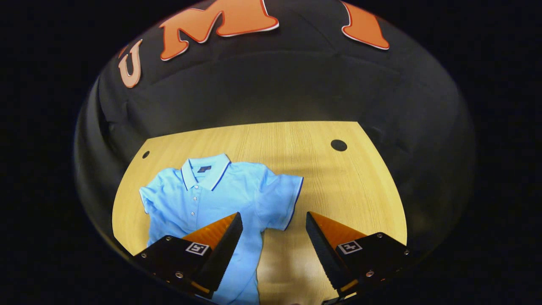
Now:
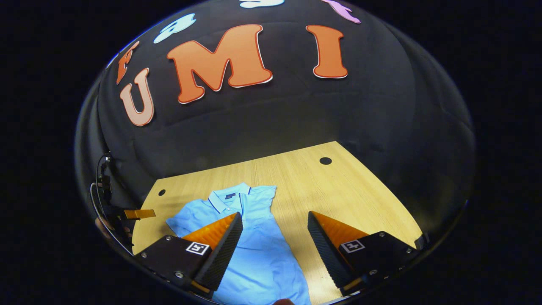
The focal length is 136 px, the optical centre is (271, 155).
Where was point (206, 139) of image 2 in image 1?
[190, 97]
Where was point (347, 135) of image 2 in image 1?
[372, 119]
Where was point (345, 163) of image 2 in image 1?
[361, 153]
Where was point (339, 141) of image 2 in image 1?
[361, 124]
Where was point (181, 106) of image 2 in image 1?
[163, 63]
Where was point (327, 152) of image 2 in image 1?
[343, 134]
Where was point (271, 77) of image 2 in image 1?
[276, 24]
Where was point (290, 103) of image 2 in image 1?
[304, 58]
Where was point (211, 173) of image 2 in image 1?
[196, 137]
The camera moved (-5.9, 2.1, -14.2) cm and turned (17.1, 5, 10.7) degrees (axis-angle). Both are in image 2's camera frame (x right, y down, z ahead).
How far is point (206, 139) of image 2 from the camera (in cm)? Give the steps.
Same point in image 1: (190, 97)
Lens distortion: too large to triangulate
Estimated depth ≈ 52.1 cm
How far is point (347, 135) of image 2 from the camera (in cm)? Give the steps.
Same point in image 1: (372, 119)
Lens distortion: too large to triangulate
Estimated depth ≈ 62.2 cm
